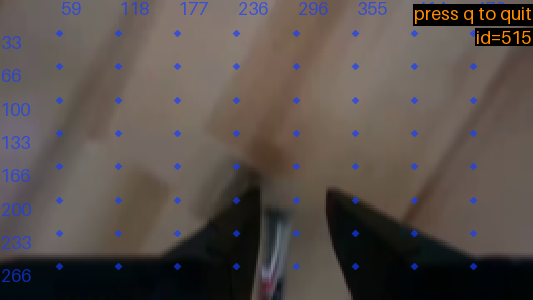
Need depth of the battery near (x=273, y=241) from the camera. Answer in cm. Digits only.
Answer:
11.5
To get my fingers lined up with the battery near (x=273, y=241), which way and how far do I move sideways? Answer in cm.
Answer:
0.8 left
